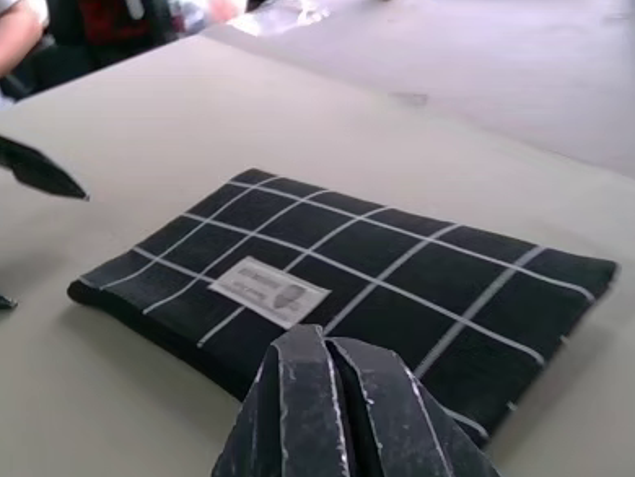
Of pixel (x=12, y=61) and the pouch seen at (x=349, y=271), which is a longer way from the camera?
It would be pixel (x=12, y=61).
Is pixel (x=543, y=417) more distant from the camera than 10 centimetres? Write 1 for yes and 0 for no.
1
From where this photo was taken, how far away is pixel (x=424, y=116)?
Estimated at 41.3 centimetres.
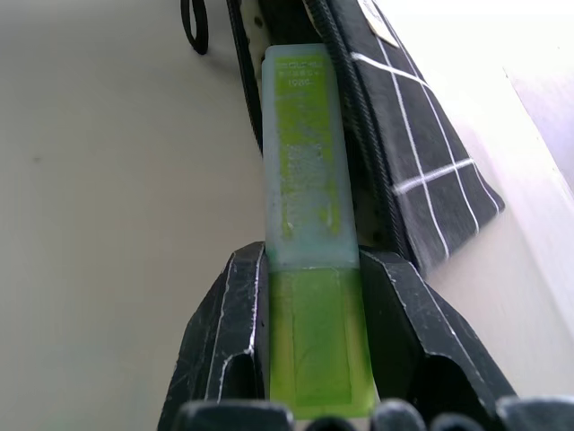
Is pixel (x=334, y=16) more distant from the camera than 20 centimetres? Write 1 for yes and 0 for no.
0
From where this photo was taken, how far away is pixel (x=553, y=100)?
Estimated at 26.5 centimetres.
